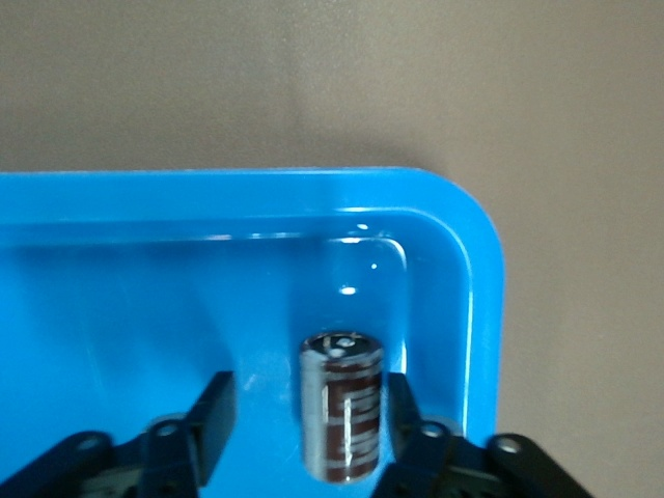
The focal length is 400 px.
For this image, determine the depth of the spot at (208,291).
150 mm
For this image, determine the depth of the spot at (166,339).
152 mm
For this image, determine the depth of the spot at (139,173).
111 mm
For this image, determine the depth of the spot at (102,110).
138 mm
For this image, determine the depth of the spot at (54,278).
144 mm
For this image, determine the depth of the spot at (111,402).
153 mm
